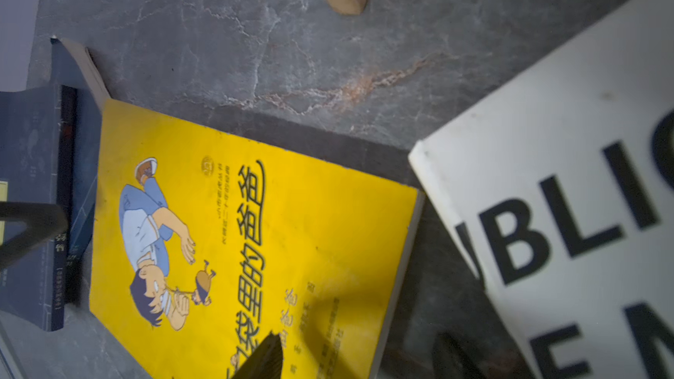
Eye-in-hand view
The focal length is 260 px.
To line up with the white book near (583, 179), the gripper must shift right.
